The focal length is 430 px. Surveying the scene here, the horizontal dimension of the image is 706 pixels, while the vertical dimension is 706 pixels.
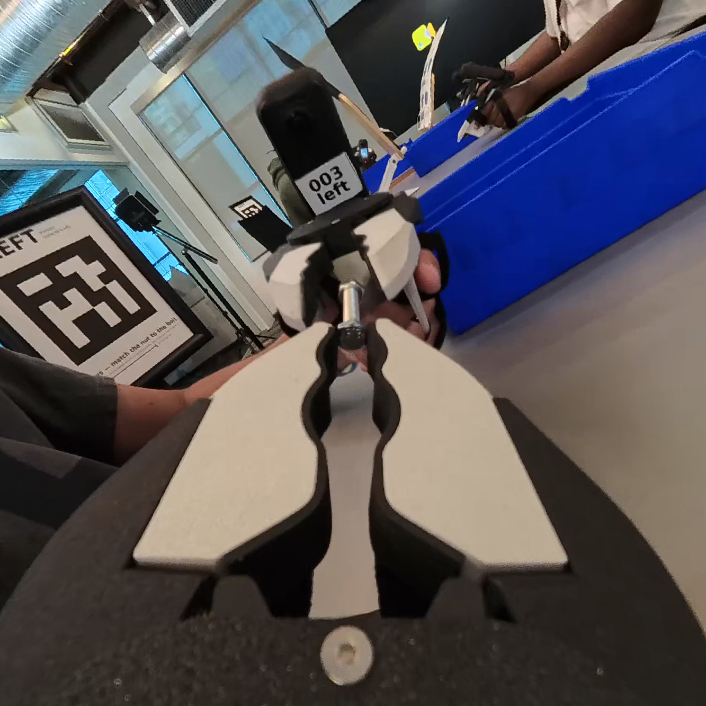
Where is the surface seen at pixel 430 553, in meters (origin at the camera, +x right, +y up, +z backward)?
(0.012, -0.031, -0.065)

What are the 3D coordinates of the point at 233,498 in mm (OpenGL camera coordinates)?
(-20, -25, -72)

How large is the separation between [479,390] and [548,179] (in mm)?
312

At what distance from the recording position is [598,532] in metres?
0.067

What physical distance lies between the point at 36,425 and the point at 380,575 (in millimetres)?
320

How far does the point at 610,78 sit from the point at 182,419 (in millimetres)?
568

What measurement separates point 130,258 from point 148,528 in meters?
0.742

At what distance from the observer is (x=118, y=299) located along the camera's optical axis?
674 millimetres

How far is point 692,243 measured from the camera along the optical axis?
0.303 m

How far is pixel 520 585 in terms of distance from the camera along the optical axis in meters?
0.060

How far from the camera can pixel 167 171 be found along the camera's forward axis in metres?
4.742

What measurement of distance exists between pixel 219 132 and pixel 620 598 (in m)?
5.602

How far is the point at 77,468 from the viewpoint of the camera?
0.945 feet

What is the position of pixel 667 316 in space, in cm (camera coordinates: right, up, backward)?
(18.9, 2.1, -25.8)

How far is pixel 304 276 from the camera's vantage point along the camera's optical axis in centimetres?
19.8

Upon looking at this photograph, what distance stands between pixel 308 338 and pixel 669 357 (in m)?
0.219

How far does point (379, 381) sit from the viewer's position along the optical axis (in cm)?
10.3

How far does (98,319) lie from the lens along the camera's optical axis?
2.124 ft
